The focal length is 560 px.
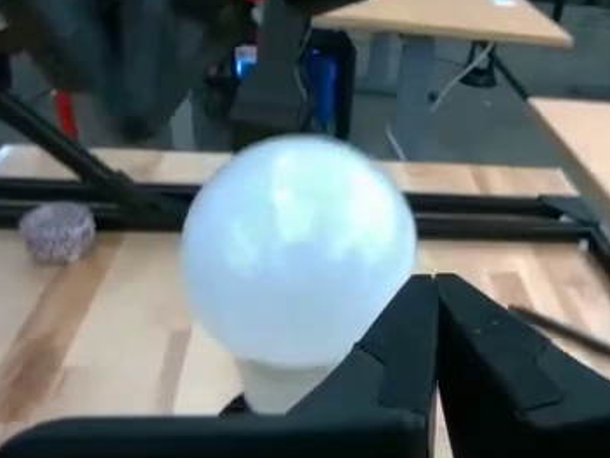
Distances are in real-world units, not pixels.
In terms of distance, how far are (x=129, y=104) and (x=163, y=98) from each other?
1.0 centimetres

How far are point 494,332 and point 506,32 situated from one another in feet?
4.991

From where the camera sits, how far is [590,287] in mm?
551

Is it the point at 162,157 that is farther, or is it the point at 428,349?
the point at 162,157

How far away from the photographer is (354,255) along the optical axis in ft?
0.398

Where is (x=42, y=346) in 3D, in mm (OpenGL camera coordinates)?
(-203, -91, -486)

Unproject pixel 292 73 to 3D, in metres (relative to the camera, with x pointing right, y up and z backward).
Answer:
(-0.011, 0.147, -0.535)

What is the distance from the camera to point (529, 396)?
59 mm

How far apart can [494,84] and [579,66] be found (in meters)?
0.803

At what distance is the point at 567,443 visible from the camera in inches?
1.79

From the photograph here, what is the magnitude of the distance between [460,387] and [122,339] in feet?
1.476

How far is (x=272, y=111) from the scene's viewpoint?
0.546 metres

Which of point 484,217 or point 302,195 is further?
point 484,217

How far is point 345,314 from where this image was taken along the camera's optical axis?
124 mm

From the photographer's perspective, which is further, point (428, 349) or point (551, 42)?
point (551, 42)

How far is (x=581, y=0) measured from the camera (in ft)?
13.947

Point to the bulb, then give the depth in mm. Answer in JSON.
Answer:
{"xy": [297, 248], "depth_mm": 120}

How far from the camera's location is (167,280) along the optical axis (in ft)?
1.812
